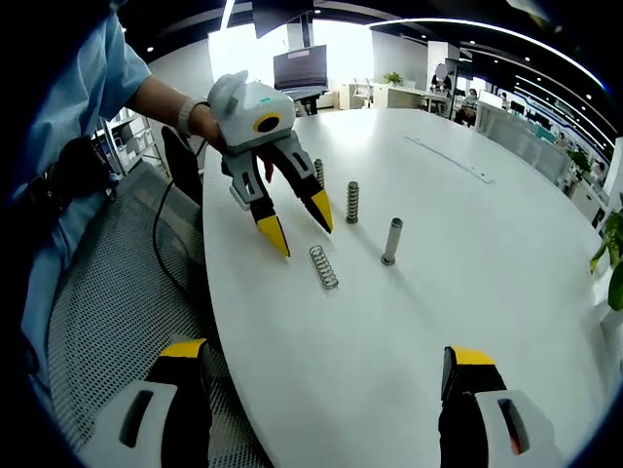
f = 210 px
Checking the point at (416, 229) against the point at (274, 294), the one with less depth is the point at (274, 294).
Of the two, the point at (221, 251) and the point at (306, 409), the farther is the point at (221, 251).
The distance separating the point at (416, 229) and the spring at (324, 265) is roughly 138 mm.
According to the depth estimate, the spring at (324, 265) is 226 mm from the camera.
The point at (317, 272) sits 226 mm from the camera.
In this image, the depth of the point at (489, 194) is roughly 319 mm.
